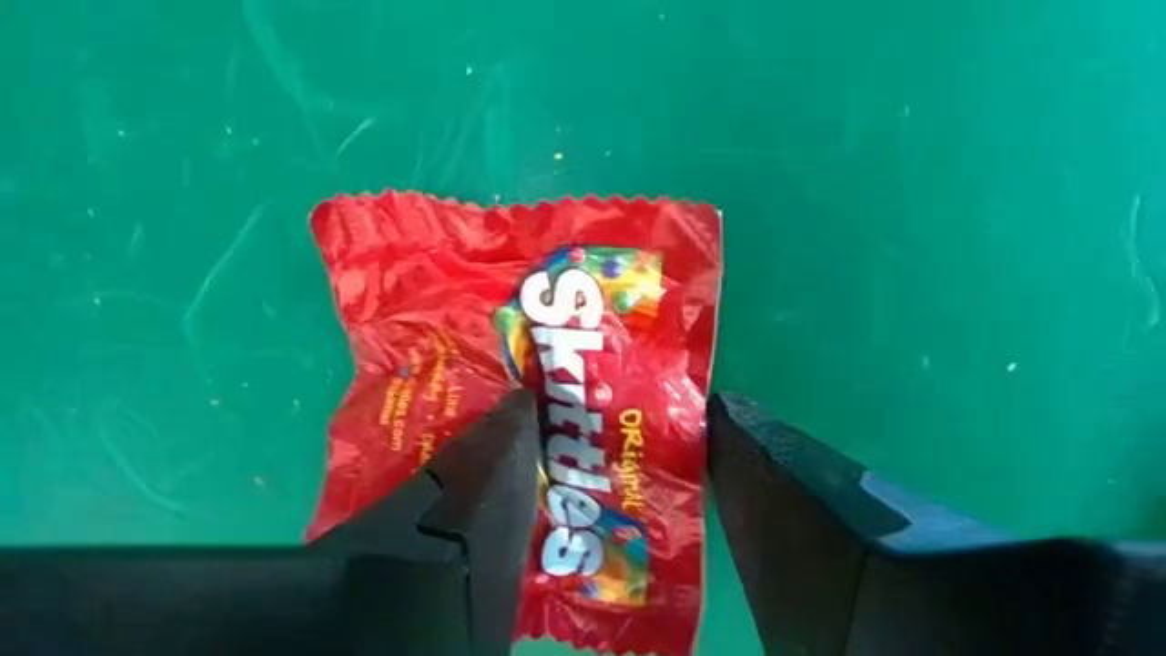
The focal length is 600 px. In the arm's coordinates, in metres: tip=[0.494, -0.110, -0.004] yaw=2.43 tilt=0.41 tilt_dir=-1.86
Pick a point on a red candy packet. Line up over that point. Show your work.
Red candy packet: pixel (549, 297)
Where the gripper would land: (637, 425)
Offset right in the image: about -0.013 m
Offset up in the image: about 0.023 m
Image right, in the arm's axes = (cos(yaw), sin(yaw)) = (cos(2.43), sin(2.43)) = (-0.757, 0.653)
Image up, in the arm's axes = (-sin(yaw), cos(yaw)) = (-0.653, -0.757)
Move = offset right * image right + offset up * image up = -0.013 * (-0.757, 0.653) + 0.023 * (-0.653, -0.757) = (-0.005, -0.026) m
Target = tip + move = (0.494, -0.110) + (-0.005, -0.026) = (0.489, -0.136) m
Length of the move = sqrt((-0.005)^2 + (-0.026)^2) = 0.026 m
Lined up already (within 0.02 m)? 0.026 >= 0.02, so no
